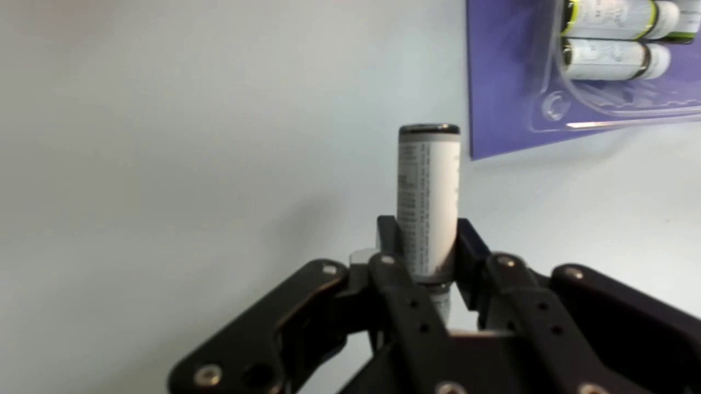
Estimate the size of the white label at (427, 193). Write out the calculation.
True size ≈ 5.4 cm
Endpoints: (426, 283), (429, 142)
Apparent size = √((429 - 426)² + (283 - 142)²) = 141 px
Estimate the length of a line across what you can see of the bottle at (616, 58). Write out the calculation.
True size ≈ 2.2 cm
Endpoints: (616, 41), (616, 79)
Apparent size = 79 - 41 = 38 px
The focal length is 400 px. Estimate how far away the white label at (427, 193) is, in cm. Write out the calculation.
Depth = focal length · true size / apparent size = 400 · 5.4 / 141 = 15.3 cm
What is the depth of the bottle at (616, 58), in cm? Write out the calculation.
Depth = focal length · true size / apparent size = 400 · 2.2 / 38 = 23.2 cm
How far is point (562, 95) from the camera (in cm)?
26.3
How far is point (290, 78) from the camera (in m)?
0.223
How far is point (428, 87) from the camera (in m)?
0.244
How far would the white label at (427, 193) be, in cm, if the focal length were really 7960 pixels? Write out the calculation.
Depth = focal length · true size / apparent size = 7960 · 5.4 / 141 = 304.9 cm
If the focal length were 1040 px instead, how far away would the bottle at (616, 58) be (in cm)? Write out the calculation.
Depth = focal length · true size / apparent size = 1040 · 2.2 / 38 = 60.2 cm
